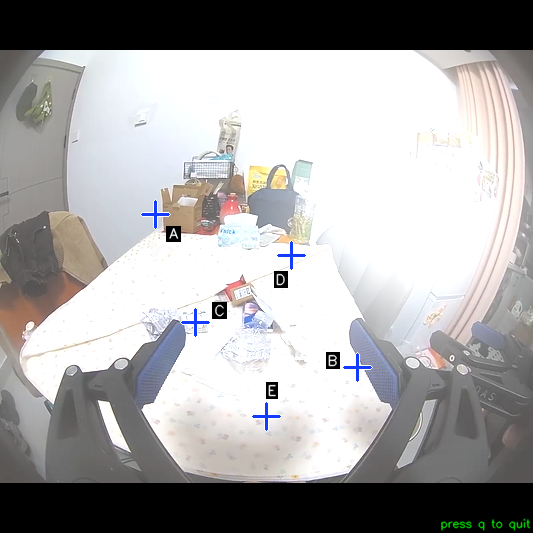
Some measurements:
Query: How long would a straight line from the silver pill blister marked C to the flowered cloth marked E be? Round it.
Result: 19 centimetres
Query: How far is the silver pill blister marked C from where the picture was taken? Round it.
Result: 33 centimetres
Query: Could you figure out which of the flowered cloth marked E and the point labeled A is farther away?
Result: the point labeled A
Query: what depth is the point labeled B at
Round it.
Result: 30 centimetres
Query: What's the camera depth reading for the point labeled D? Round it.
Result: 65 centimetres
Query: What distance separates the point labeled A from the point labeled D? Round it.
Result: 101 centimetres
